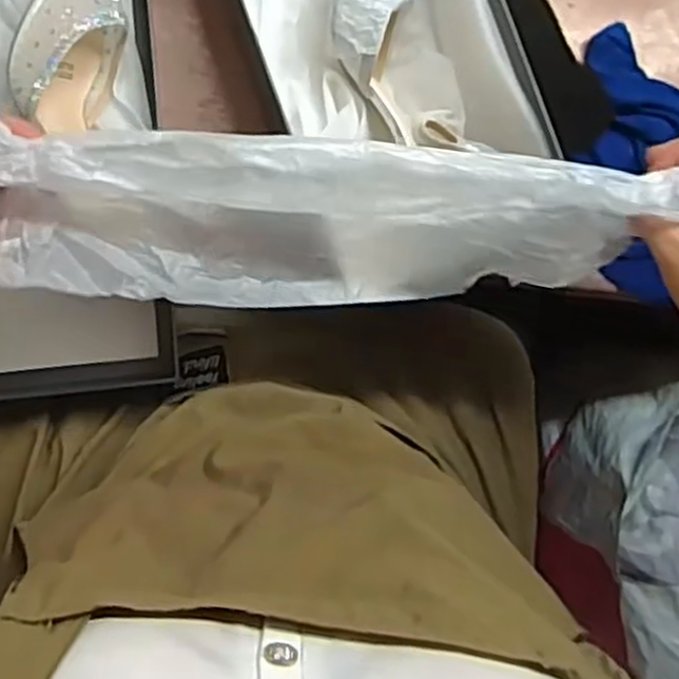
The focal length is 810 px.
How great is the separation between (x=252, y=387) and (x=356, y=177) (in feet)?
0.623

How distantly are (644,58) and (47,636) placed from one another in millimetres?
549

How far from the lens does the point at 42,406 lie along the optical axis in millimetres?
539

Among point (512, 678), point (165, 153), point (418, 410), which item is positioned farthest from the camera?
point (418, 410)

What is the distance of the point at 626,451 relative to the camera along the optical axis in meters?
0.720

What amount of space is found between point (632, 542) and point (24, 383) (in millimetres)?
537

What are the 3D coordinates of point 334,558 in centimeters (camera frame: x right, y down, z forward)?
(-0.3, 9.4, 37.7)

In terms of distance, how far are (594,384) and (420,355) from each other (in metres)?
0.363

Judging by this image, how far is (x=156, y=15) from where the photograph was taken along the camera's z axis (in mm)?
533

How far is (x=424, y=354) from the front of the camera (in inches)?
23.26

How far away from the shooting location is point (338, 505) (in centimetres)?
41.5

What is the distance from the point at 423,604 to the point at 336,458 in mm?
139

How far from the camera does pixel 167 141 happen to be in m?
0.368

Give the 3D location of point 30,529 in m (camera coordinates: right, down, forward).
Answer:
(-0.164, 0.098, 0.434)

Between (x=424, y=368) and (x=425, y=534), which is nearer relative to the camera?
(x=425, y=534)

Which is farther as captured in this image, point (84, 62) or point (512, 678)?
point (84, 62)

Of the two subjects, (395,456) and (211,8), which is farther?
(211,8)

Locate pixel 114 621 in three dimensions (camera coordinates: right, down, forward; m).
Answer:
(-0.083, 0.101, 0.310)

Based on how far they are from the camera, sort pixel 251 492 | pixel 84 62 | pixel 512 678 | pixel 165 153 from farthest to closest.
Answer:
pixel 84 62 → pixel 251 492 → pixel 165 153 → pixel 512 678

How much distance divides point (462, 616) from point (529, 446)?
31.1cm

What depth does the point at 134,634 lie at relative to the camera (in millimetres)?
305

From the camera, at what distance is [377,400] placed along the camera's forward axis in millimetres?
576

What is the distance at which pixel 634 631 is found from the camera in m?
0.692
